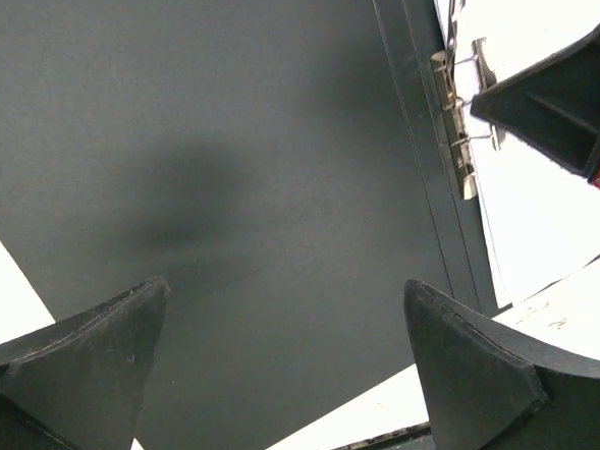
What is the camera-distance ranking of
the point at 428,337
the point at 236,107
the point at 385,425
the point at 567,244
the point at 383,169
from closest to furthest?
the point at 428,337 → the point at 236,107 → the point at 383,169 → the point at 385,425 → the point at 567,244

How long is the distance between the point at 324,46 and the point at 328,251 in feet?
0.400

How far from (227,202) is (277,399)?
140mm

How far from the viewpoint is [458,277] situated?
0.970 ft

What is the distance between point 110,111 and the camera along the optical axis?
0.201m

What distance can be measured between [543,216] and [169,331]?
28.8 cm

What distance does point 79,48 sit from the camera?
191mm

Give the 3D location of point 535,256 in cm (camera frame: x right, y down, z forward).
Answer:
(19.0, 2.5, 31.8)

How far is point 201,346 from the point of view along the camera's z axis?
24.1 centimetres

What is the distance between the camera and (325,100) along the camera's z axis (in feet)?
0.770

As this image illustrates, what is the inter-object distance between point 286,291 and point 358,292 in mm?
51

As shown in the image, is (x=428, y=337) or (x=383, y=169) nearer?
(x=428, y=337)

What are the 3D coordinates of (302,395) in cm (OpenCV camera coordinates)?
(0.1, 11.9, 27.3)

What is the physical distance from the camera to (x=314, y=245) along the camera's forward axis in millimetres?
252

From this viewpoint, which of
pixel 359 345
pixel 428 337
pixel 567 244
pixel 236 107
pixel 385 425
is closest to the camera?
pixel 428 337

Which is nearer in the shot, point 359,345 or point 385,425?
point 359,345

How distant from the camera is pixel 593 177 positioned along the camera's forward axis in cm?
18.2

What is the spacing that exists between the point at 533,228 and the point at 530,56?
12.7cm

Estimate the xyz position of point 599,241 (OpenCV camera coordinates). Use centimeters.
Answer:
(26.1, 1.5, 34.2)

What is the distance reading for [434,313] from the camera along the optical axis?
115 millimetres

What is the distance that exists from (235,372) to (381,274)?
0.379 feet

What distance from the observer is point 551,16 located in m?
0.274
